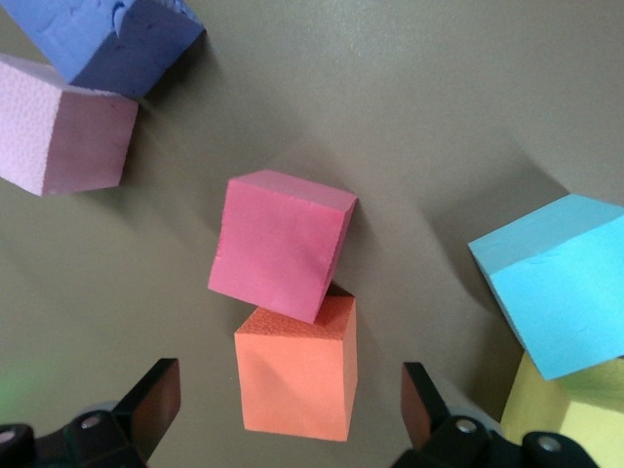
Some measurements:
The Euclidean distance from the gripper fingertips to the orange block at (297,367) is 3.5 cm.
